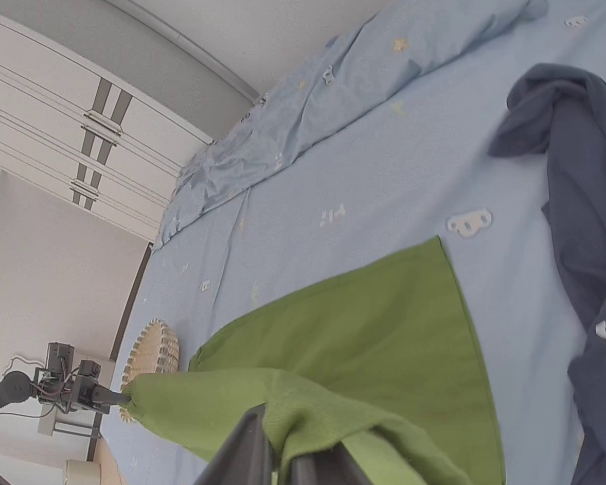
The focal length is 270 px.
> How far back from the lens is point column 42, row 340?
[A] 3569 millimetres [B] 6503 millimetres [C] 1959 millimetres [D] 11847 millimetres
C
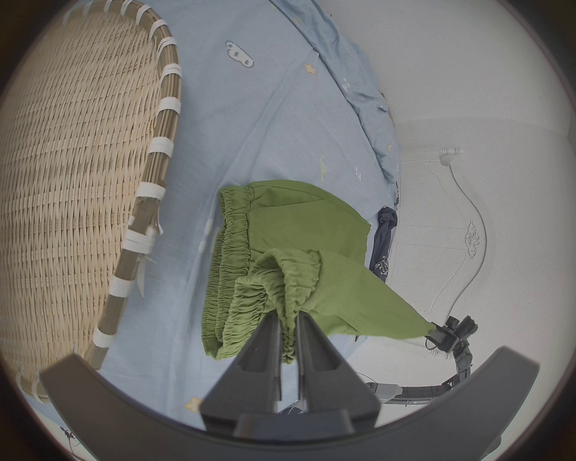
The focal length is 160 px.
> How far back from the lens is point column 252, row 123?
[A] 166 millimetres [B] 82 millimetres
A
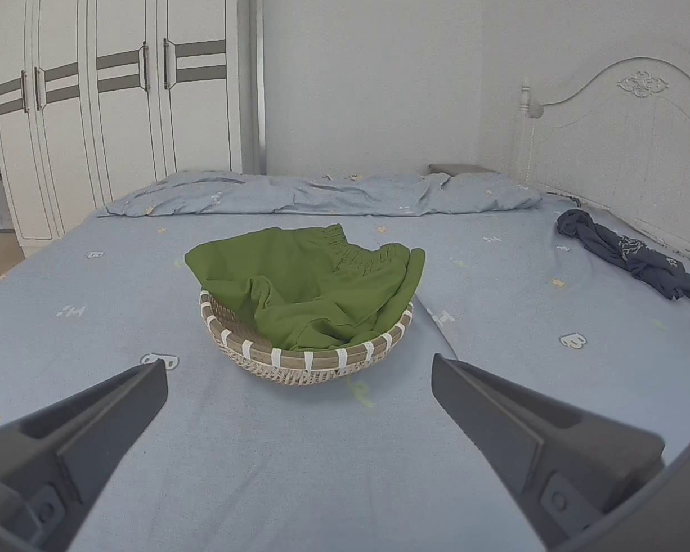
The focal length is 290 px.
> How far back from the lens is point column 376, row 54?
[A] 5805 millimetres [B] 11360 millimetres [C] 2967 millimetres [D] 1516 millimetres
D
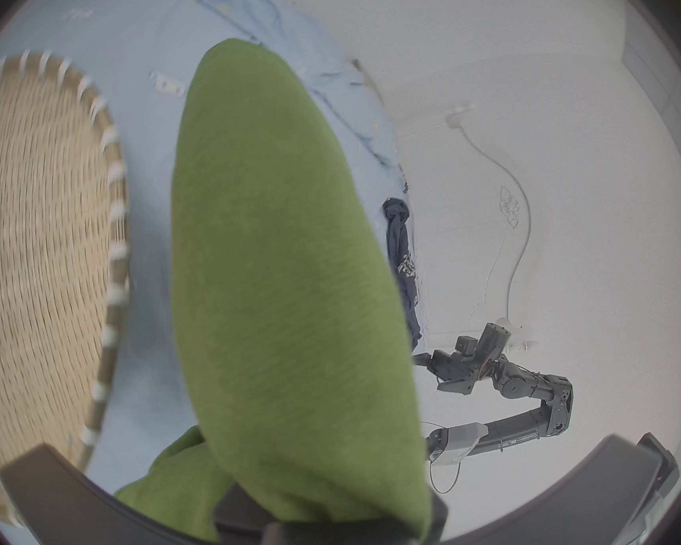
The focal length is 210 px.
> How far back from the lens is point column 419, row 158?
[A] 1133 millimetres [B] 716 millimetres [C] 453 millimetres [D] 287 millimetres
A
